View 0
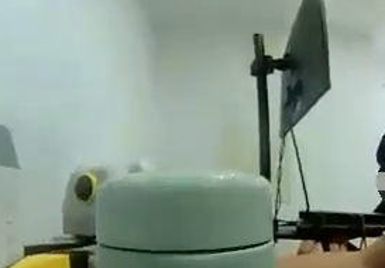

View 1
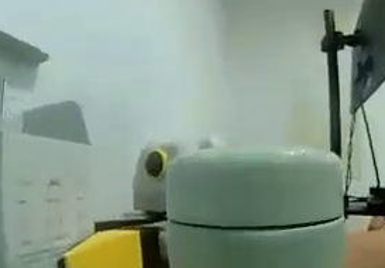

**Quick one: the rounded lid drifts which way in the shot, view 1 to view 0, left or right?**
left

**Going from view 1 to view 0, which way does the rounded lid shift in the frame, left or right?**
left

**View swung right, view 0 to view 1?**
no

